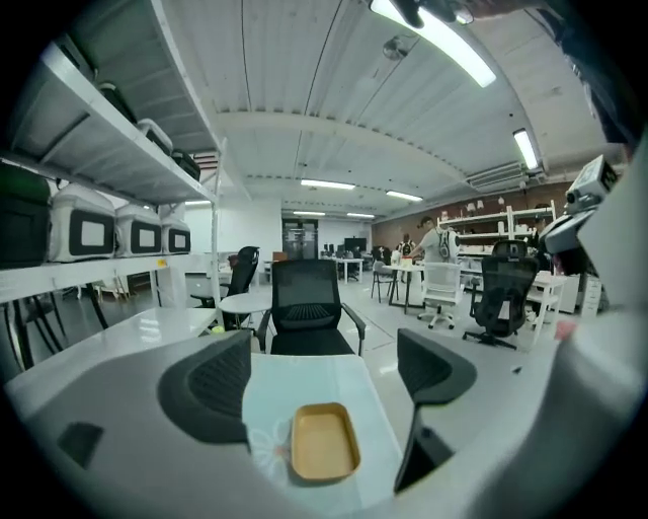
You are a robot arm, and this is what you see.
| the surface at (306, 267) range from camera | 1.11 m |
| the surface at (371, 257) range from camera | 5.46 m |
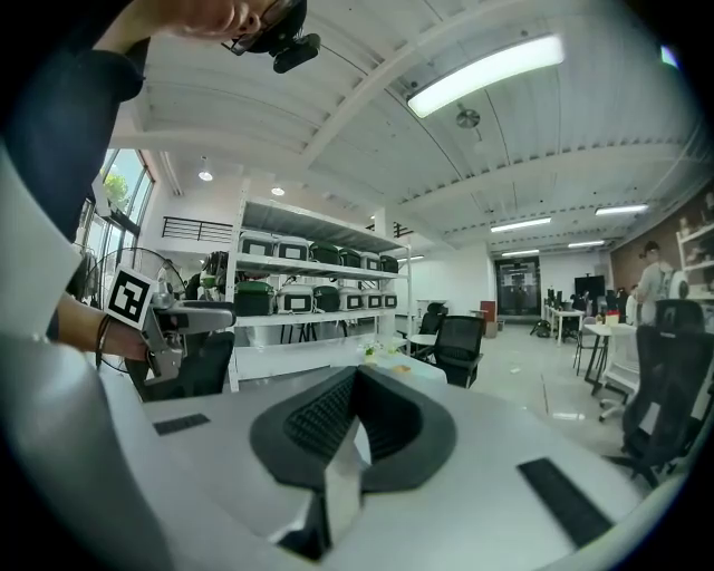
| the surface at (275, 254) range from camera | 1.26 m |
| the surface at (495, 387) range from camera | 1.57 m |
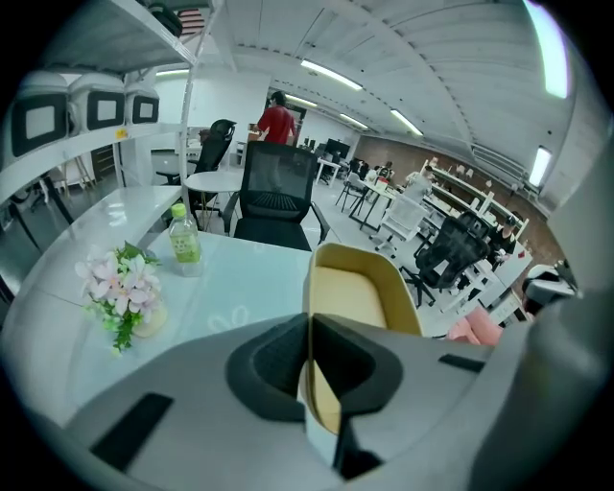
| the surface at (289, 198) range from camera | 0.97 m |
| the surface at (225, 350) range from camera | 0.06 m |
